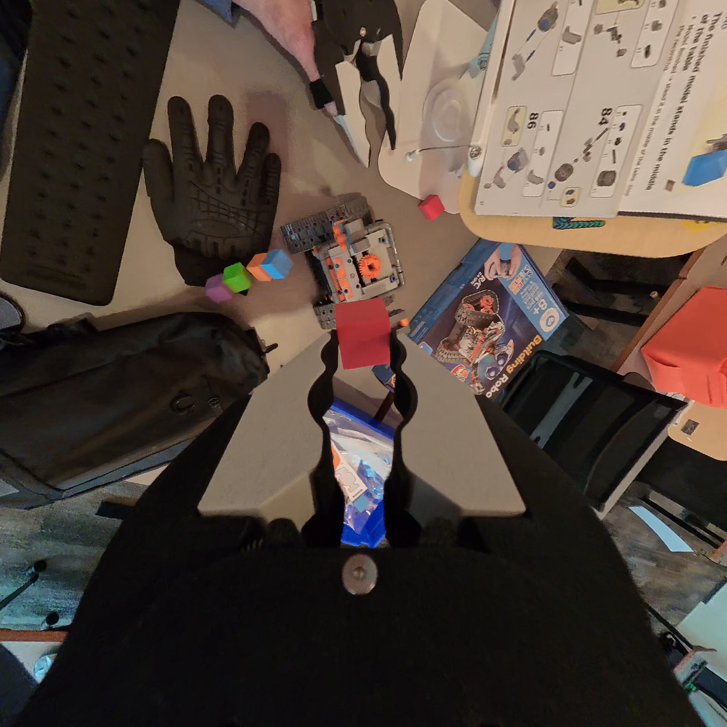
- Tell me the distance from the viewpoint to the point at (x=397, y=436).
[A] 2 inches
[B] 5 inches
[C] 3 inches
[D] 1 inch
- [C] 3 inches
- Is the camera more than 50 inches away from the point at (x=417, y=341)?
[A] No
[B] Yes
- [A] No
- What's the spatial distance between the point at (x=210, y=32) and the point at (x=82, y=79)?
[A] 1 inch
[B] 3 inches
[C] 6 inches
[D] 12 inches
- [C] 6 inches
- So how far away from us is the point at (x=210, y=32) in this picture?
[A] 20 inches
[B] 9 inches
[C] 14 inches
- [C] 14 inches
- Find the difference in distance from the camera, the point at (x=377, y=471) versus the point at (x=82, y=79).
[A] 8 inches
[B] 4 inches
- [A] 8 inches
- From where the camera stands, is the point at (x=718, y=10) or the point at (x=56, y=352) closer?
[A] the point at (x=56, y=352)
[B] the point at (x=718, y=10)
- [B] the point at (x=718, y=10)
- Can you estimate how far the point at (x=718, y=10) is from the point at (x=417, y=341)?
[A] 11 inches
[B] 16 inches
- [B] 16 inches
